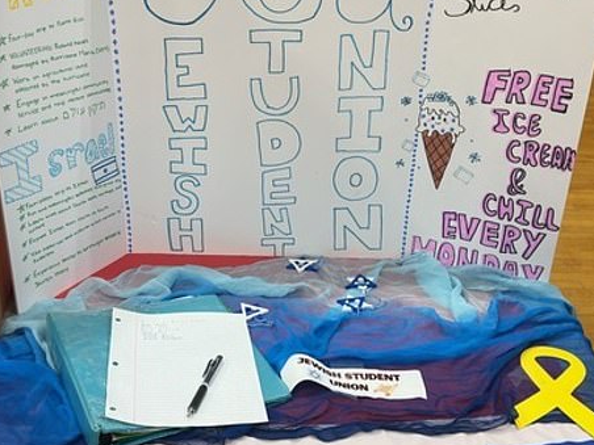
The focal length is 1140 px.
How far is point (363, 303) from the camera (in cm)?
188.3
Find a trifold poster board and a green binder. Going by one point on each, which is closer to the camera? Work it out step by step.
Trifold poster board: at (281, 26), depth ≈ 186.0 cm
Green binder: at (92, 373), depth ≈ 163.3 cm
Compare the depths: 163.3 < 186.0
Closer: green binder
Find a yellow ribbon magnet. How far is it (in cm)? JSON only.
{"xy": [557, 391], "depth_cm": 169.8}
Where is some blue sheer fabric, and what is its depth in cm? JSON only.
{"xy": [296, 323], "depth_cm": 181.3}
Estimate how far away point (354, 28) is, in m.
1.863
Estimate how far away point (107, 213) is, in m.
1.953
